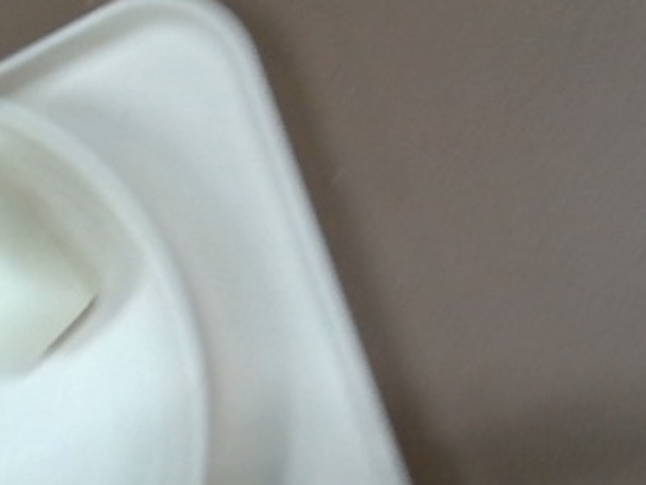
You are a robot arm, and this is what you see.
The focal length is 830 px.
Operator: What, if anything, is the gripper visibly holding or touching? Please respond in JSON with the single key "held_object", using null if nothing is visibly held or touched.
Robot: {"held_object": null}
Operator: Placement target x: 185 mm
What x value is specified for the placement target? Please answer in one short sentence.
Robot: The placement target x value is 185 mm.
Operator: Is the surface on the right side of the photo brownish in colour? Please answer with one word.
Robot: Yes
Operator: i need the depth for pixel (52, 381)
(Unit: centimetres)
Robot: Approximately 25.0 cm.
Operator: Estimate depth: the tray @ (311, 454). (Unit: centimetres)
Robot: Approximately 22.7 cm.
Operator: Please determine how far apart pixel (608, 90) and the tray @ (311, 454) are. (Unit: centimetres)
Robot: Approximately 12.7 cm.
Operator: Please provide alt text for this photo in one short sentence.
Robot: A blurry view of a white tray-like object with a rounded corner, bearing a round white dish, against a plain brownish surface.
